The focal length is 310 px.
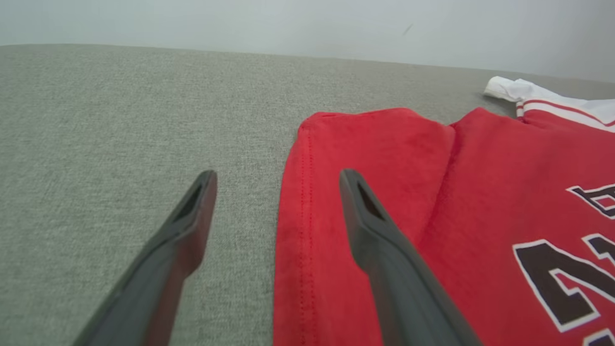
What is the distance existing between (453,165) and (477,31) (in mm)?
446

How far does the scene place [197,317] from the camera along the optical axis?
0.123m

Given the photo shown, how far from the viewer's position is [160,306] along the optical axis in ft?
0.206

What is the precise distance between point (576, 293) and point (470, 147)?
0.098 meters

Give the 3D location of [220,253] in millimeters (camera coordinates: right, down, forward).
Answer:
(-40, 37, 142)

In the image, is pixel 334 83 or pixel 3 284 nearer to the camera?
pixel 3 284

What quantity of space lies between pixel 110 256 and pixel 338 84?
0.221 metres

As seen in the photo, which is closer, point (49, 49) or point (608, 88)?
point (49, 49)

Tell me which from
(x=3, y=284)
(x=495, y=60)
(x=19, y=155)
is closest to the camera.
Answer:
(x=3, y=284)

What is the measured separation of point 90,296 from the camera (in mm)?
118

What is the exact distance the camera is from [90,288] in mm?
120

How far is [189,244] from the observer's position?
77 millimetres

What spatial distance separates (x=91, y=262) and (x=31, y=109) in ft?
0.458

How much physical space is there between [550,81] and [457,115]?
316mm

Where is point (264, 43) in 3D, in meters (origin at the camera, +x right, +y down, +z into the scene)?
(-0.068, -0.202, 0.464)

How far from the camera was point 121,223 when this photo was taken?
0.141 meters

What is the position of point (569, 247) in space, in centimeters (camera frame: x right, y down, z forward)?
(14.2, 4.1, 18.2)

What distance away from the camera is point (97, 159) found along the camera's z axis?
0.165 meters

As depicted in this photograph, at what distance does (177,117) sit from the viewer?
0.666 feet

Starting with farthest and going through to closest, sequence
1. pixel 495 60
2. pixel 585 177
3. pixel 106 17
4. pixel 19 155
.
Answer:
pixel 495 60, pixel 106 17, pixel 585 177, pixel 19 155

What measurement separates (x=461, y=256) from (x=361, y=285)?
0.058m

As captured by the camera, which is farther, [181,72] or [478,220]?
[181,72]

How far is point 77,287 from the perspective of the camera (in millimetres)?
119
